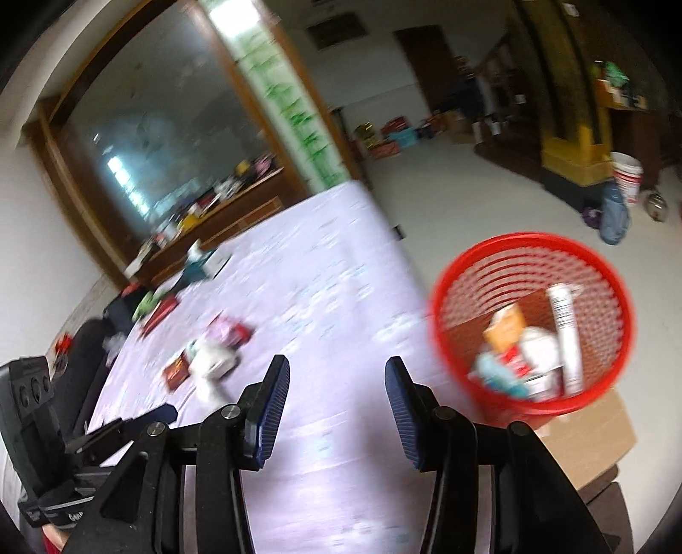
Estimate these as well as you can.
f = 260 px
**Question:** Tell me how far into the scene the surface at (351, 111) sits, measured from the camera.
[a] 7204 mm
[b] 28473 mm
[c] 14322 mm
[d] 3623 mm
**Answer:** [d] 3623 mm

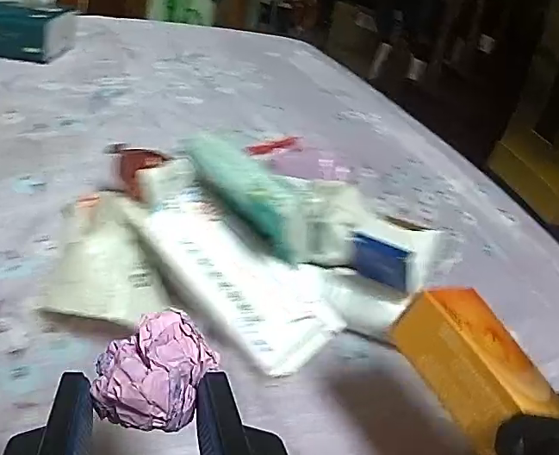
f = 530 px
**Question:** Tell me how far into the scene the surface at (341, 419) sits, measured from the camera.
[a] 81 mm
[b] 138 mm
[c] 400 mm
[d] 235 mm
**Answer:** [d] 235 mm

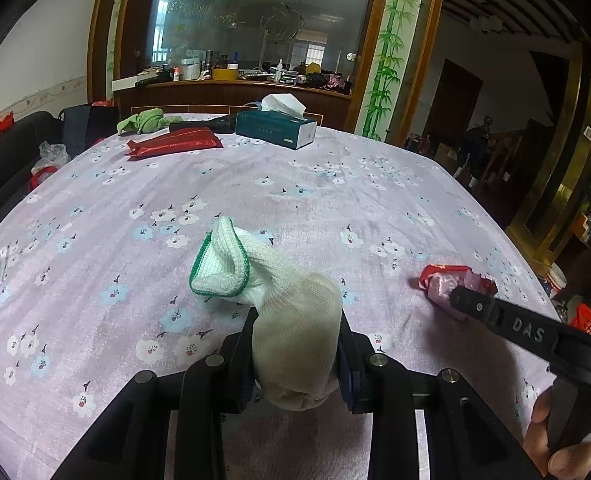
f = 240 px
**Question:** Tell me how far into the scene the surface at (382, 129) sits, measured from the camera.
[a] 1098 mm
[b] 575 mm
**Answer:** [a] 1098 mm

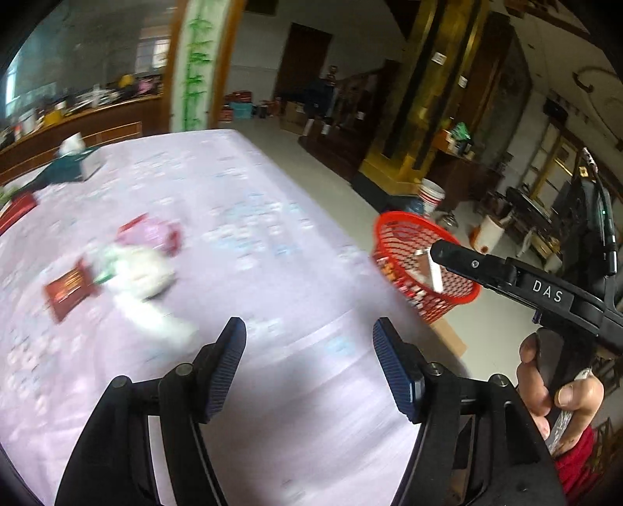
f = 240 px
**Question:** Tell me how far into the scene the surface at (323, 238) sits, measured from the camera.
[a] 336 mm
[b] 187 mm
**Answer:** [a] 336 mm

